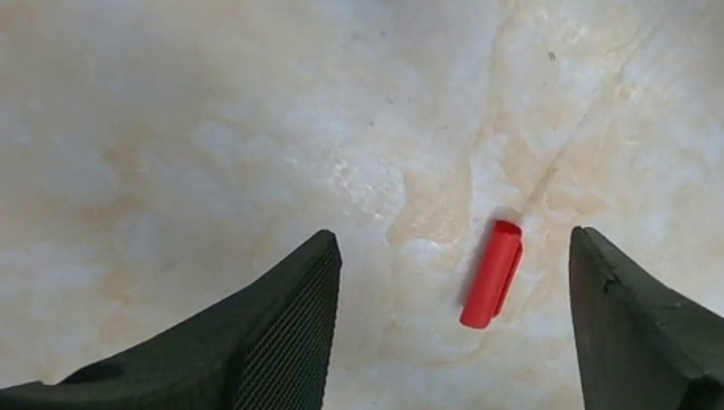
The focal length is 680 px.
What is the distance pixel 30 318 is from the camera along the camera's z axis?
11.11 inches

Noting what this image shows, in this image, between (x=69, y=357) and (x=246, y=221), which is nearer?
(x=246, y=221)

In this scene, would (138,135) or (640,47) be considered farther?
(138,135)

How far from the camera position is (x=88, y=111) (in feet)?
0.799

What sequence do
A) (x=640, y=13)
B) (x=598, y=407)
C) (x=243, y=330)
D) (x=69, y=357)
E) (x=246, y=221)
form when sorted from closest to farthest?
(x=243, y=330) < (x=598, y=407) < (x=640, y=13) < (x=246, y=221) < (x=69, y=357)

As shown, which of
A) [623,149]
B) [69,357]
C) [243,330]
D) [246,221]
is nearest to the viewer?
[243,330]

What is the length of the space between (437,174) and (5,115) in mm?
150

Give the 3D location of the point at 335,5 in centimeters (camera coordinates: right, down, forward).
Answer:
(-0.8, -6.5, 22.0)

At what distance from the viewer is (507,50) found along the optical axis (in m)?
0.220

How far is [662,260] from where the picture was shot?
0.247 m

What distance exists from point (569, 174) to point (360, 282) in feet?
0.291

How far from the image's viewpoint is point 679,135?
0.226 m

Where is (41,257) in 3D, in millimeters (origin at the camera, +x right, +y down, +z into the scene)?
(-118, 19, 270)

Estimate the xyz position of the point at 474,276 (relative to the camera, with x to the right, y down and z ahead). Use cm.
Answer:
(4.3, 2.7, 25.6)

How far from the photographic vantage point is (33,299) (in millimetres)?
278

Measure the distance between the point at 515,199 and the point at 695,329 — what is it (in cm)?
15.8

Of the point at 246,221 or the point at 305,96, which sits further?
the point at 246,221

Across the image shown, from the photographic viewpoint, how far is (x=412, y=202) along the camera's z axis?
0.247 m

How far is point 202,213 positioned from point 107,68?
0.195 feet

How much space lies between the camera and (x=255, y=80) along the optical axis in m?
0.233

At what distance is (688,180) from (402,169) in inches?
4.11

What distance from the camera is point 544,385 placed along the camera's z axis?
27.6cm

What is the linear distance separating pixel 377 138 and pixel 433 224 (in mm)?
39
